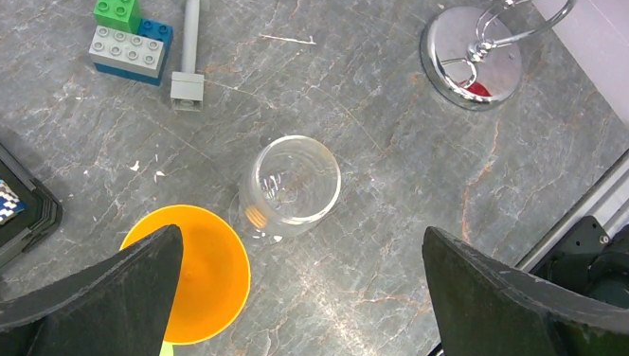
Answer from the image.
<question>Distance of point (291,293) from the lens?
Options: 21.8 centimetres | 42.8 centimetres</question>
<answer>42.8 centimetres</answer>
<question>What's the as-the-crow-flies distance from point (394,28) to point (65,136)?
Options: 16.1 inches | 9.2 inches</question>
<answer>16.1 inches</answer>
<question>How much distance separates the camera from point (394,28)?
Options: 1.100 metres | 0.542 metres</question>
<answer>0.542 metres</answer>
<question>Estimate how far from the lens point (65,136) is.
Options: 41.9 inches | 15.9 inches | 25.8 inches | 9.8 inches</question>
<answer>15.9 inches</answer>
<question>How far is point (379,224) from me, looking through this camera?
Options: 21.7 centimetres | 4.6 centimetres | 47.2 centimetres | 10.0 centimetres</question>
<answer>47.2 centimetres</answer>
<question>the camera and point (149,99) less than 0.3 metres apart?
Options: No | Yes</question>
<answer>No</answer>
